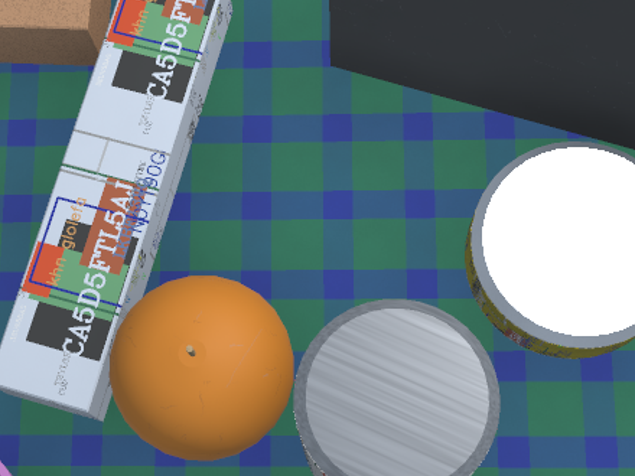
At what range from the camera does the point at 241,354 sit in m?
0.463

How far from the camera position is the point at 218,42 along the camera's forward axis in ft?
1.814

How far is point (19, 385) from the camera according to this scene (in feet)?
1.609

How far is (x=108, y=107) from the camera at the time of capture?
520 millimetres

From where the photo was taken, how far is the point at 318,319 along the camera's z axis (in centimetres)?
53.1

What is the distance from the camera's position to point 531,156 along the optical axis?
51.2cm

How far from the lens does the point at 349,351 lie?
404 mm

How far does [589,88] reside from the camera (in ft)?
1.646

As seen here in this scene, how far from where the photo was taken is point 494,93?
53.4cm
